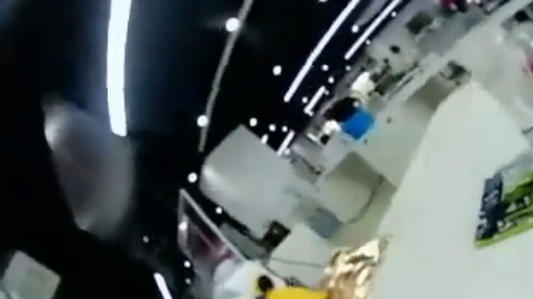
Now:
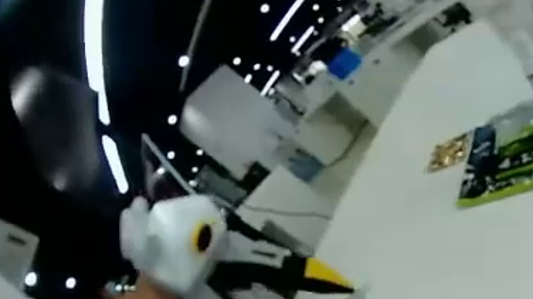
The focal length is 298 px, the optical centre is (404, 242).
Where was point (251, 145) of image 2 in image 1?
[270, 204]
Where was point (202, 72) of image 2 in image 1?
[219, 133]
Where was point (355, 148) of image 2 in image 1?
[373, 205]
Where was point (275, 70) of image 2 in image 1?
[290, 130]
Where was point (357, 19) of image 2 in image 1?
[366, 76]
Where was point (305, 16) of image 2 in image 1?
[316, 76]
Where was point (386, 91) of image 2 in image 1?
[399, 148]
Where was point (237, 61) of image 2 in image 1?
[253, 122]
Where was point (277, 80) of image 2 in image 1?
[292, 140]
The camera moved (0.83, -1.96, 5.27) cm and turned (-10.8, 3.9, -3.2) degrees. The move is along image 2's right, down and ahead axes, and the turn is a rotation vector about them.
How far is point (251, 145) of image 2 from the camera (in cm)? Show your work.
Same point in image 1: (270, 204)
Lens distortion: too large to triangulate
Estimated depth ≈ 376.5 cm
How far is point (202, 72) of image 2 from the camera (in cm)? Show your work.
Same point in image 1: (219, 133)
Lens distortion: too large to triangulate
Estimated depth ≈ 318.1 cm
